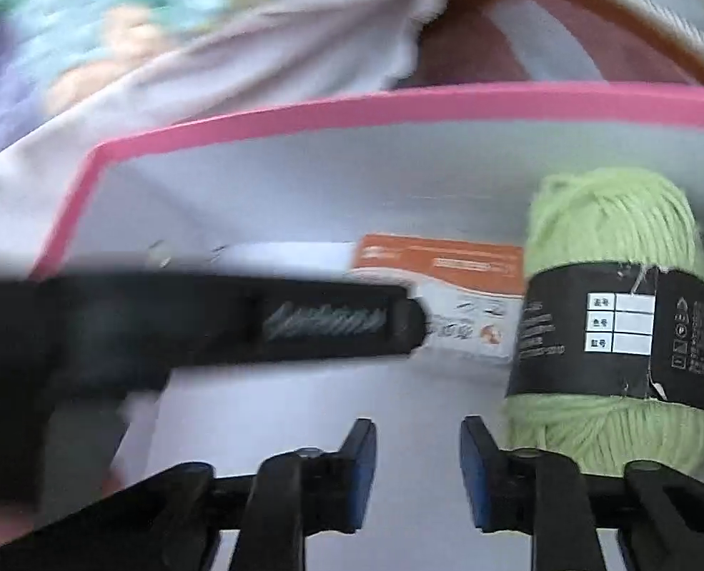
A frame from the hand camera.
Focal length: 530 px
(1) Give me the range from the camera to point [28, 115]. Measure in centimeters. Reply in plain English.
Solution: 27.5 cm.
(2) Which one's further back, point [291, 9] or point [539, 252]? Reply in plain English.
Solution: Point [291, 9] is further away.
(3) I'd like to know which is nearer the camera: point [370, 158] or point [271, 92]. Reply in plain English.
Solution: The closer one is point [370, 158].
